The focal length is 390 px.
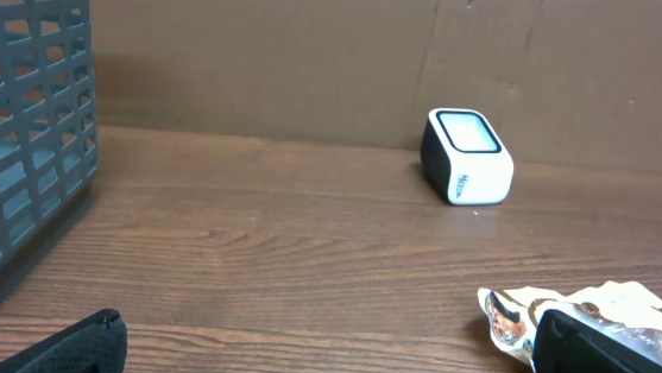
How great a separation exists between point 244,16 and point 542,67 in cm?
44.1

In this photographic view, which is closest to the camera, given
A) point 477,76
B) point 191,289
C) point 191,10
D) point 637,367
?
point 637,367

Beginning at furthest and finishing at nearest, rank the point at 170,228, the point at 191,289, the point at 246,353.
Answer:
the point at 170,228
the point at 191,289
the point at 246,353

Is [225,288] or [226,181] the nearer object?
[225,288]

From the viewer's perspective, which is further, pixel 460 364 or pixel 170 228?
pixel 170 228

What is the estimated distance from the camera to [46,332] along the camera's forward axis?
0.880 feet

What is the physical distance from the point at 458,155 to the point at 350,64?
0.699 ft

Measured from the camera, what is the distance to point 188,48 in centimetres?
55.6

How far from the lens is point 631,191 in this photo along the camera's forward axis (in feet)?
1.907

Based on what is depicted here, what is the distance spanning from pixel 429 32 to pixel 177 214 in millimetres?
418

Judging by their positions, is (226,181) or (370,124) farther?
(370,124)

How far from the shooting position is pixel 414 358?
0.285 metres

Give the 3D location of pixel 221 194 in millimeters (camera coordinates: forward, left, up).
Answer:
(455, 129, -9)

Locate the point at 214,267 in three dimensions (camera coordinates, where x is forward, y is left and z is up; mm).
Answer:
(345, 105, -74)

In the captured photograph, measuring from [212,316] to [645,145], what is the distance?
2.397ft

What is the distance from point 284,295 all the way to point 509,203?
0.338 m

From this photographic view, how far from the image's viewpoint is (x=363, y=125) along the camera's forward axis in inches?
24.29

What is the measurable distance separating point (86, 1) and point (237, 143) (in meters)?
0.280

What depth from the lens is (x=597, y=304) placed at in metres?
0.334

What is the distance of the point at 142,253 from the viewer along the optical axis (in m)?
0.350

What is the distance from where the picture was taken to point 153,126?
1.995 feet

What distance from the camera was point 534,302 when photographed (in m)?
0.317

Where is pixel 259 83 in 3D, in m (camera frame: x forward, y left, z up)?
(0.582, 0.107, 0.154)
